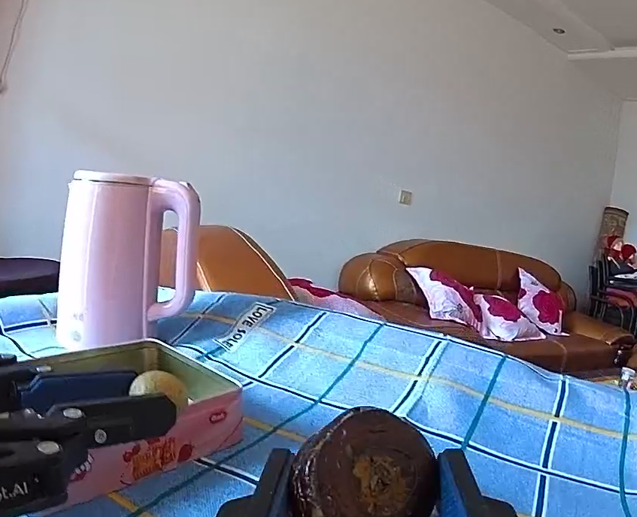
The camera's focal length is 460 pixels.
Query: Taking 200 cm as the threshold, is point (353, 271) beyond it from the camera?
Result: yes
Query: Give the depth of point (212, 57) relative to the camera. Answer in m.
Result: Its depth is about 2.357 m.
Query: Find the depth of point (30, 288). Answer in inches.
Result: About 66.2 in.
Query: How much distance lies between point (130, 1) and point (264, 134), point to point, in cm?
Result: Around 113.2 cm, point to point.
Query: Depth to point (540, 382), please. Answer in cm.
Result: Looks like 44.6 cm.
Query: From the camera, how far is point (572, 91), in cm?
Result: It's roughly 359.4 cm from the lens.
